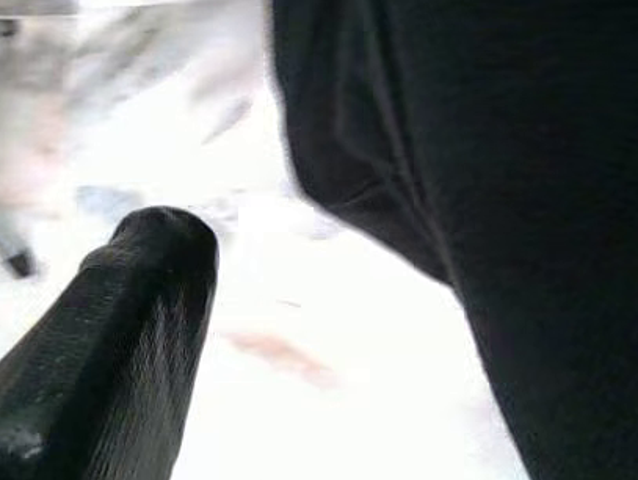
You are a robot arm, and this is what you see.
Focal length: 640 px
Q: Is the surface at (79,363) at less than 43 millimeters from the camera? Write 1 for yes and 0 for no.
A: 0
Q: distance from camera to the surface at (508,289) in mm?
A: 75
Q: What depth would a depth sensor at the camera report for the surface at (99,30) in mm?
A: 1010
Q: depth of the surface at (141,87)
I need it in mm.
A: 950
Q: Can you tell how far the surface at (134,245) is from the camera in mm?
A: 84
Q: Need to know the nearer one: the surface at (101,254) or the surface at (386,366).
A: surface at (101,254)
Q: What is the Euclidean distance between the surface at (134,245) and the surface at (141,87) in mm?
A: 925
